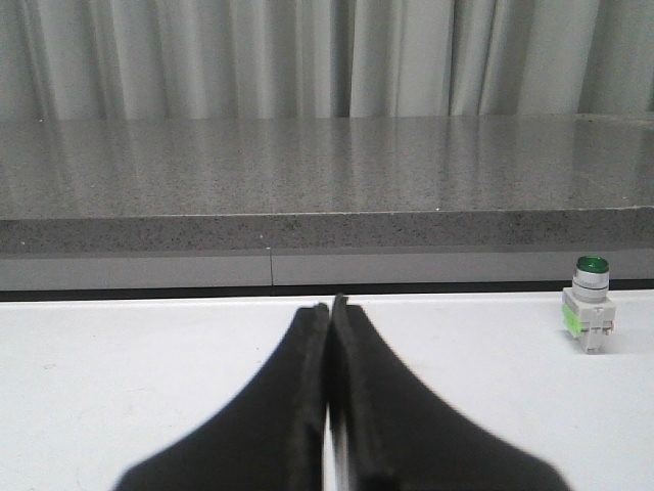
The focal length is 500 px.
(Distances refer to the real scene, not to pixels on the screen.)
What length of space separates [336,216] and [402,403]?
436 mm

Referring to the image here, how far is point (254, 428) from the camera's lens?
69 millimetres

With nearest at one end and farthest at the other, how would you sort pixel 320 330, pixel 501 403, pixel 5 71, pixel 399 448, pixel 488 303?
pixel 399 448
pixel 320 330
pixel 501 403
pixel 488 303
pixel 5 71

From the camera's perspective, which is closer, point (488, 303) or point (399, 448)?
point (399, 448)

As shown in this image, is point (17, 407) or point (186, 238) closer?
point (17, 407)

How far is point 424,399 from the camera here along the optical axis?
0.252ft

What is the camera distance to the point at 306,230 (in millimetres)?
515

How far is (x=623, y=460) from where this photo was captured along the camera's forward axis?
0.33 meters

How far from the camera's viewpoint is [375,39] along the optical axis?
1077 mm

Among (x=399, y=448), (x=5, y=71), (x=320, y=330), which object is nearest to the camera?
(x=399, y=448)

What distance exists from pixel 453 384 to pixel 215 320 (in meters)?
0.24

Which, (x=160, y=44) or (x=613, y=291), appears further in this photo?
(x=160, y=44)

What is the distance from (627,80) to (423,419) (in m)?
1.33

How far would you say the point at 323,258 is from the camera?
540mm

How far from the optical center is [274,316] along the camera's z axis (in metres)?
0.51

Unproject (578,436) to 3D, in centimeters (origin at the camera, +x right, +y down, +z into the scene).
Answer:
(17.5, 14.9, 35.2)

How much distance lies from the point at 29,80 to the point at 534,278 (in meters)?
1.13

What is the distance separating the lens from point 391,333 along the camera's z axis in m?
0.47

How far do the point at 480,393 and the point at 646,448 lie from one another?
0.11 metres

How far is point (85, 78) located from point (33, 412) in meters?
0.93

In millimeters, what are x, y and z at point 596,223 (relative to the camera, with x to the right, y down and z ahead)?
(271, 1, 510)

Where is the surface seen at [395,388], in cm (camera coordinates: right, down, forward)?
(1.1, 2.6, 8.1)

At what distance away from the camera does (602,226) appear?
0.51 m
